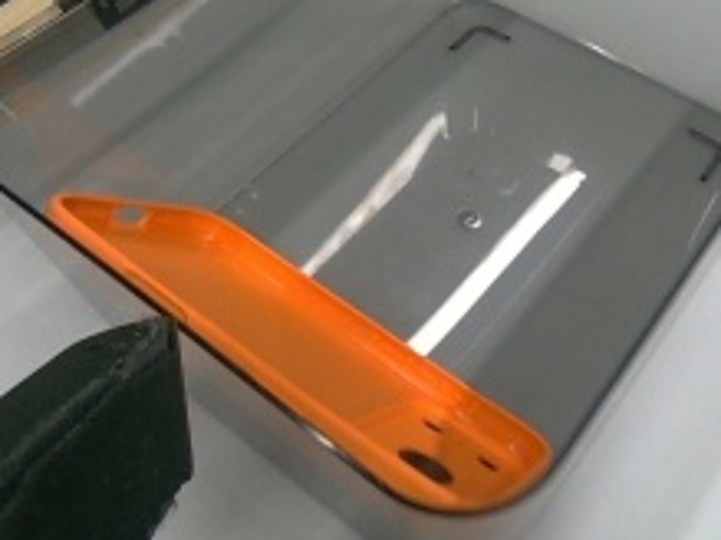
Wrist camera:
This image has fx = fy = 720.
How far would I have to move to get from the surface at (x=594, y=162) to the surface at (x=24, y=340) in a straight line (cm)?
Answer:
Somewhere around 22.3 cm.
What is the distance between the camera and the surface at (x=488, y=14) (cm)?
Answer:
About 33.4 cm from the camera.
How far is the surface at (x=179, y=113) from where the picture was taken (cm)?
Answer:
Somewhere near 31.4 cm.
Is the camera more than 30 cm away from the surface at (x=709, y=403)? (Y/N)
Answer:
N.
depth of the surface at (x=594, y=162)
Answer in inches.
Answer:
About 11.1 in from the camera.
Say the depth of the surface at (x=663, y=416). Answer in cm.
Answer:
It's roughly 22.6 cm from the lens.
